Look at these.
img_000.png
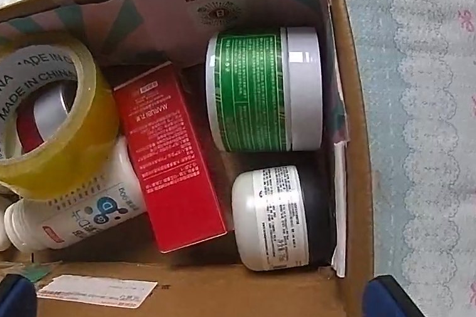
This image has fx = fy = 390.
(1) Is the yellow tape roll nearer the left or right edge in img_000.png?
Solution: left
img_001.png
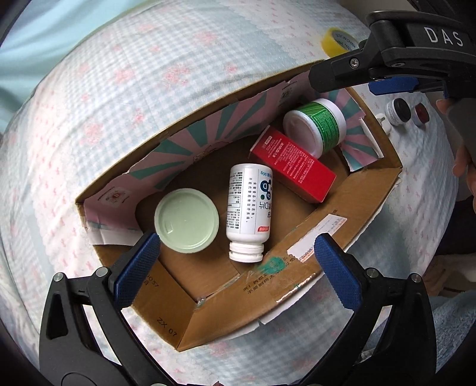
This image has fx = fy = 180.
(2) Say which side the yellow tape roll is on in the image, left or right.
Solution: right
